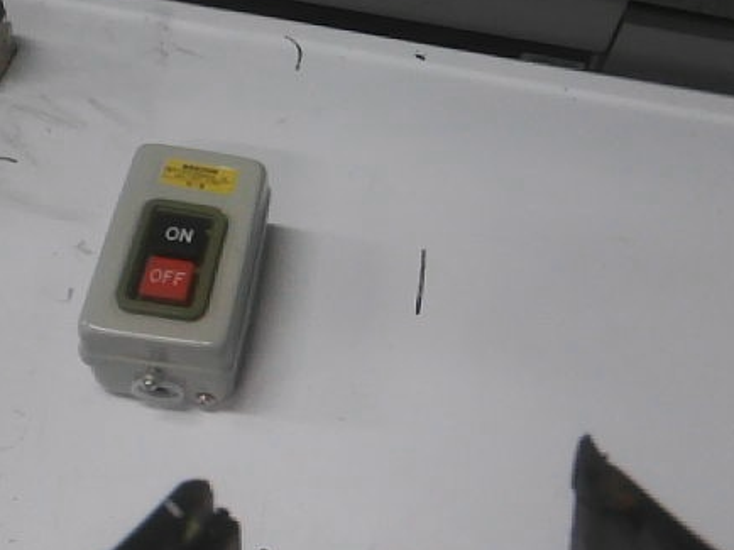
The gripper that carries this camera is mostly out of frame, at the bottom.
how much do we shift the wrist sideways to center the fingers on the switch box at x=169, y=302 left by 8.4 cm
